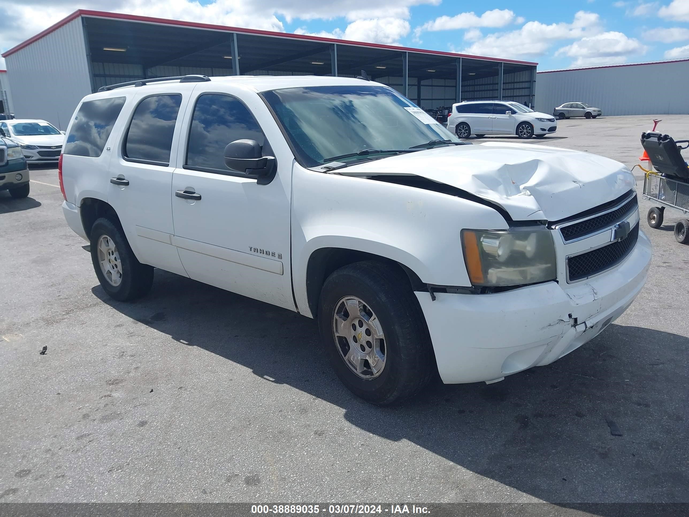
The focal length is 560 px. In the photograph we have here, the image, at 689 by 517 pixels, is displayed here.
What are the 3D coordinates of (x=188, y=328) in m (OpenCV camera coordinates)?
(-1.32, 0.59, 4.75)

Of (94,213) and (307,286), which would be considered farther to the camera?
(94,213)

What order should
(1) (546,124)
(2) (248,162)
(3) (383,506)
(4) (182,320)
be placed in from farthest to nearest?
(1) (546,124)
(4) (182,320)
(2) (248,162)
(3) (383,506)

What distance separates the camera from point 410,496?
258 cm

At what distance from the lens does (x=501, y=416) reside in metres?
3.21

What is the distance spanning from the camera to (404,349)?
299 cm

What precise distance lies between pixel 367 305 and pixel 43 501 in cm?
186

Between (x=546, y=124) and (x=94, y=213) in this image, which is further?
(x=546, y=124)

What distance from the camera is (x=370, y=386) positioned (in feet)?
10.8

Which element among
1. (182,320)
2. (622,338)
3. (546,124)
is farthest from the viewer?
(546,124)

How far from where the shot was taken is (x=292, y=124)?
3.68 metres

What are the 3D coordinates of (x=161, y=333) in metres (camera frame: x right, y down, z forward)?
(-1.52, 0.62, 4.65)

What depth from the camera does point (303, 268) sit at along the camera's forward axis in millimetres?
3441

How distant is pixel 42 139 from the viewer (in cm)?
1802

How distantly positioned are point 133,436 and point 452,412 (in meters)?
1.84

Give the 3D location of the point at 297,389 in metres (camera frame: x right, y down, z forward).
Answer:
(-0.30, 0.85, 3.62)

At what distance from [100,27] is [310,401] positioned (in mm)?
24529

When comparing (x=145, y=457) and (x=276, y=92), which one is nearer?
(x=145, y=457)

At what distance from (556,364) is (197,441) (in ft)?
7.82

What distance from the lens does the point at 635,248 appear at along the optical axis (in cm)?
353

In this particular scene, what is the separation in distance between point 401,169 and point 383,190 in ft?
0.58

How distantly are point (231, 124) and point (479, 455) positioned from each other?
268cm

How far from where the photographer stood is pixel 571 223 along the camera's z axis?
288 cm
